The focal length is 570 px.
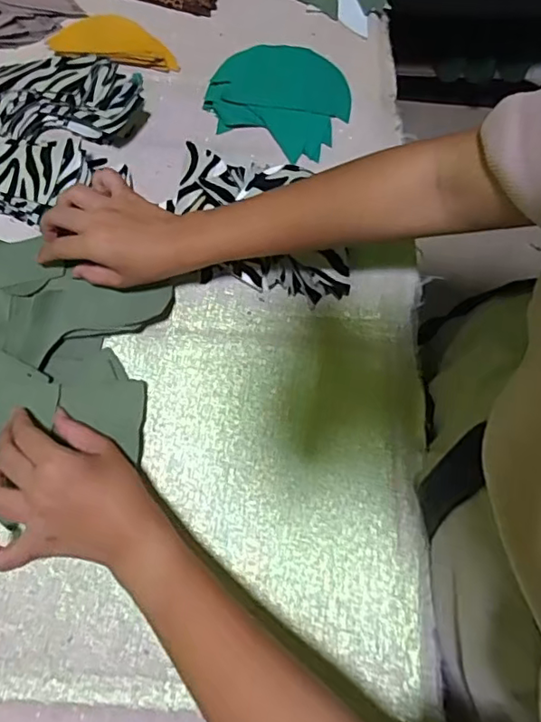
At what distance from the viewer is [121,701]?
18.78 inches

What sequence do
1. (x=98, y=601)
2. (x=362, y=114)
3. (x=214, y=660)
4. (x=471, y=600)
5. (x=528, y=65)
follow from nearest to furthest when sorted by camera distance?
(x=214, y=660) < (x=471, y=600) < (x=98, y=601) < (x=362, y=114) < (x=528, y=65)

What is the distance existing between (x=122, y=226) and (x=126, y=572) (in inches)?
9.11

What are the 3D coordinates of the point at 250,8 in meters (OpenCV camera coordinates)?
(-0.020, -0.392, 0.552)

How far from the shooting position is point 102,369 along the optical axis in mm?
490

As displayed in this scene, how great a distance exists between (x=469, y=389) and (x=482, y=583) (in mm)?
116

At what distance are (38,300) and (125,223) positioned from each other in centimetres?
11.0

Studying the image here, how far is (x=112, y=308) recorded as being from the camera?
48.5 centimetres

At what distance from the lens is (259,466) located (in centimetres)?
50.6

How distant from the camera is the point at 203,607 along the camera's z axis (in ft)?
1.252

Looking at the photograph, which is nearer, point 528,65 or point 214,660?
point 214,660

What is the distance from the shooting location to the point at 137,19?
1.756 feet

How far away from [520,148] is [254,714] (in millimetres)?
316

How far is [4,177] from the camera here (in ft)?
1.516

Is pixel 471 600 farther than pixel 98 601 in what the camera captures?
No

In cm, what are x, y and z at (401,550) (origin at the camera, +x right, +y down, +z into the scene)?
(9.2, 12.4, 50.6)

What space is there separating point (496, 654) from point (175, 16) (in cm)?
59.2

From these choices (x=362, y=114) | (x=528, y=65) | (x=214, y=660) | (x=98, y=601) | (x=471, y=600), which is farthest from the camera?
(x=528, y=65)

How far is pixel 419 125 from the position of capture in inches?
52.94

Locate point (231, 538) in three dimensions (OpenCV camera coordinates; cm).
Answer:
(-3.5, 12.1, 49.8)

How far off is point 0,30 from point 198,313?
1.216ft

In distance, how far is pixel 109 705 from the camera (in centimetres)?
47.7
